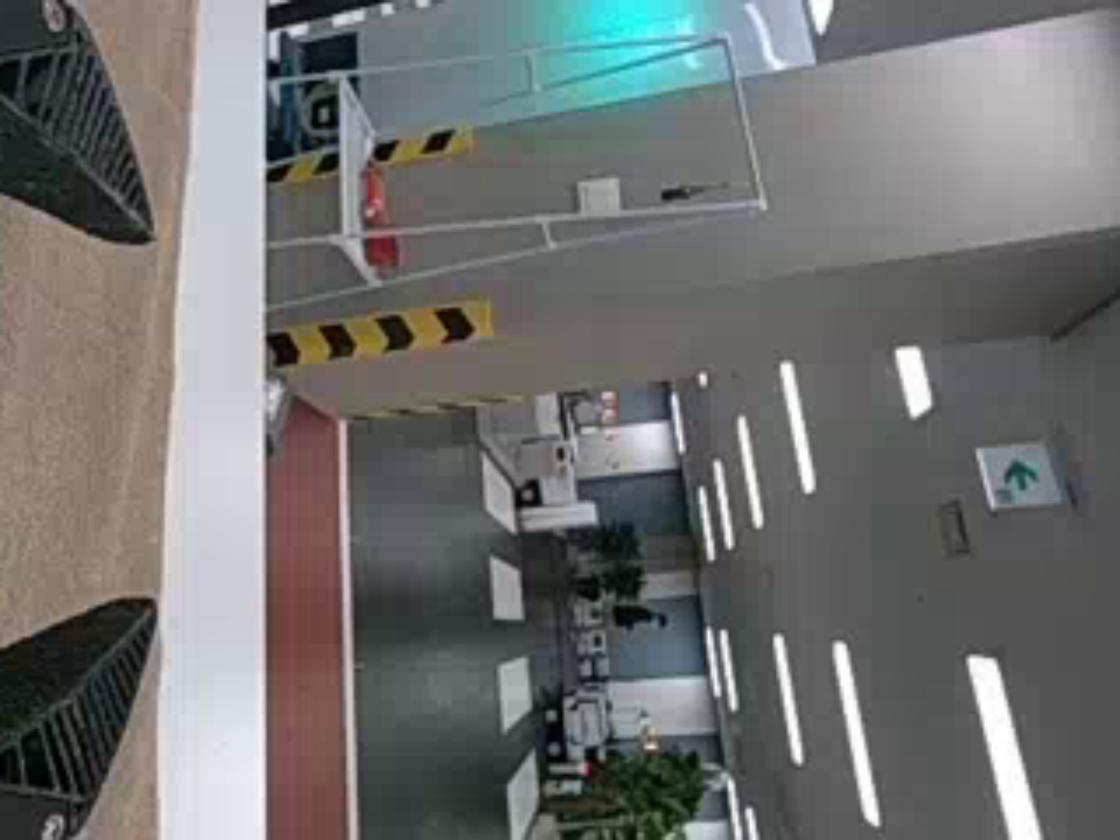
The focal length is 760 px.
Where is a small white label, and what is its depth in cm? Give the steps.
Location: (1016, 467)
Endpoints: (1018, 447), (1024, 507)
Span in pixels = sqrt((1024 - 1018)^2 + (507 - 447)^2) = 60 px
Real span ≈ 21.1 cm
Depth = focal length * real span / span in pixels = 760 * 21.1 / 60 = 267.3 cm
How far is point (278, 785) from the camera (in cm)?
249.3
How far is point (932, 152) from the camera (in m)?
2.112
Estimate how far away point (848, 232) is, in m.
2.106
